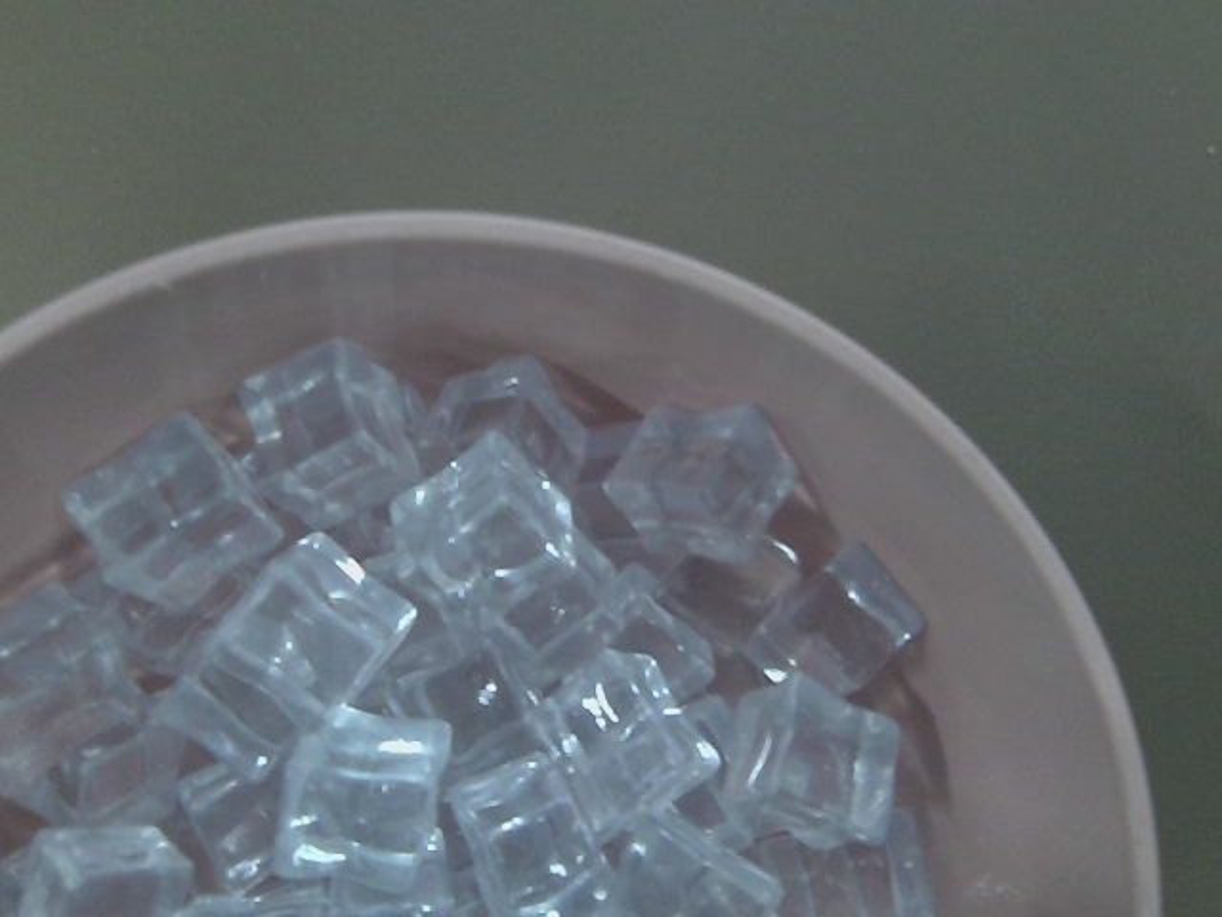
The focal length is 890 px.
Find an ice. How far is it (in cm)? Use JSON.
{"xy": [172, 514], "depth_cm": 15.4}
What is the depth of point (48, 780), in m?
0.150
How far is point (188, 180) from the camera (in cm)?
20.7
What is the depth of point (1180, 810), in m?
0.232
